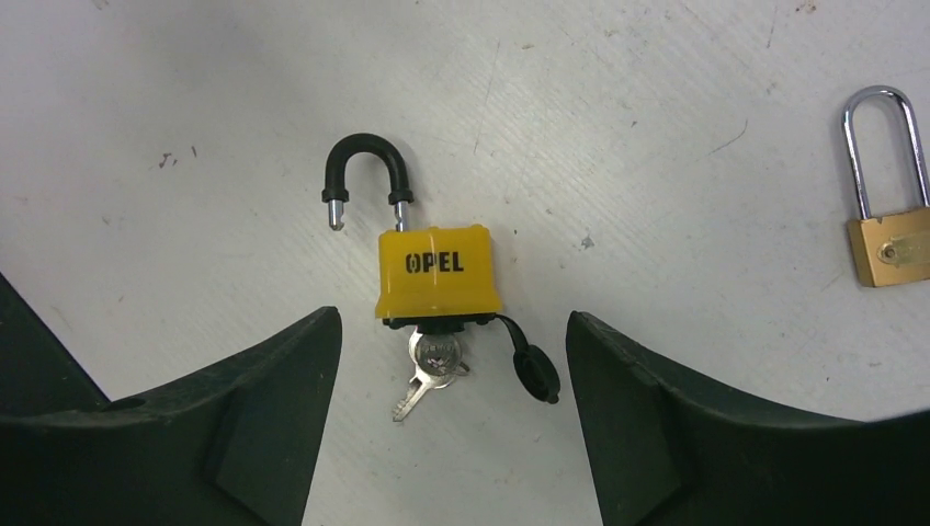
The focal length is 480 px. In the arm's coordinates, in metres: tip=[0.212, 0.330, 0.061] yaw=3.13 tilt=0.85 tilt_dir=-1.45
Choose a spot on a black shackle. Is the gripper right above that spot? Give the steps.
Black shackle: pixel (363, 143)
Spot straight below the gripper: (465, 308)
Offset right in the picture: about -0.043 m
Offset up in the picture: about 0.065 m
Picture right, in the arm's axes = (cos(yaw), sin(yaw)) = (cos(3.13), sin(3.13)) = (-1.000, 0.012)
Picture up, in the arm's axes = (-sin(yaw), cos(yaw)) = (-0.012, -1.000)
Move = offset right * picture right + offset up * picture up = -0.043 * (-1.000, 0.012) + 0.065 * (-0.012, -1.000) = (0.042, -0.066) m
Target = tip + move = (0.212, 0.330) + (0.042, -0.066) = (0.254, 0.264) m
Distance to move = sqrt(0.042^2 + (-0.066)^2) = 0.078 m
Lined up (within 0.02 m)? 0.078 >= 0.02, so no
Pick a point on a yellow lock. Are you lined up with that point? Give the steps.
Yellow lock: pixel (889, 240)
Spot straight below the gripper: (465, 308)
Offset right in the picture: about 0.157 m
Offset up in the picture: about 0.025 m
Picture right, in the arm's axes = (cos(yaw), sin(yaw)) = (cos(3.13), sin(3.13)) = (-1.000, 0.012)
Picture up, in the arm's axes = (-sin(yaw), cos(yaw)) = (-0.012, -1.000)
Move = offset right * picture right + offset up * picture up = 0.157 * (-1.000, 0.012) + 0.025 * (-0.012, -1.000) = (-0.157, -0.023) m
Target = tip + move = (0.212, 0.330) + (-0.157, -0.023) = (0.055, 0.307) m
Distance to move = sqrt((-0.157)^2 + (-0.023)^2) = 0.159 m
Lined up (within 0.02 m)? 0.159 >= 0.02, so no
